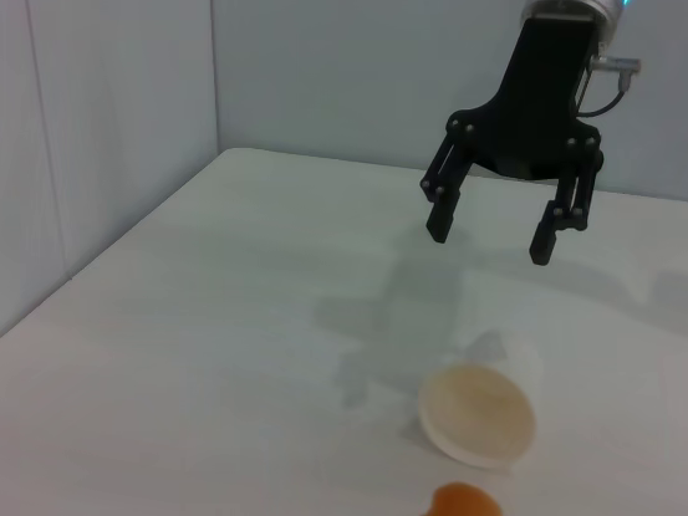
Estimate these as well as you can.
sensor-to-surface at (x=613, y=183) distance (mm) = 879
the surface at (x=212, y=98) depth estimate (mm) = 885
est. distance the surface at (x=613, y=183) to the surface at (x=635, y=348) (mm) = 328
distance the surface at (x=484, y=267) to the surface at (x=212, y=98) (mm) = 389
Euclidean distance the surface at (x=444, y=93) to the surface at (x=580, y=333) (mm) = 350
the surface at (x=635, y=348) distance to camera (mm) = 601
farther of the surface at (x=484, y=267) and the surface at (x=220, y=88) = surface at (x=220, y=88)
